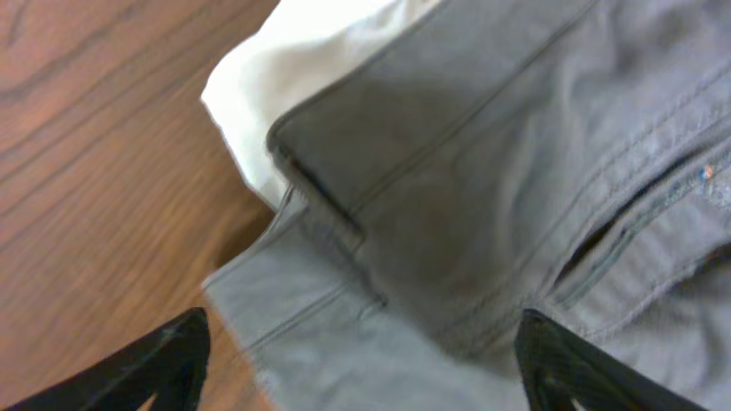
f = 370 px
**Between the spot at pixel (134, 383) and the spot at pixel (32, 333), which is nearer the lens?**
the spot at pixel (134, 383)

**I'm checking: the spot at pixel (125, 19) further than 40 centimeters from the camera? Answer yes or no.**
no

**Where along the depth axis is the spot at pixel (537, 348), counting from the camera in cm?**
8.5 centimeters

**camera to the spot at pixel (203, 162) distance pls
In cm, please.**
19.4 centimeters

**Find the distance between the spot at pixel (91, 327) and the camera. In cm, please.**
19.2 centimeters

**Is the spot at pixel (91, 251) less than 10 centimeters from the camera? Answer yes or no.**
no

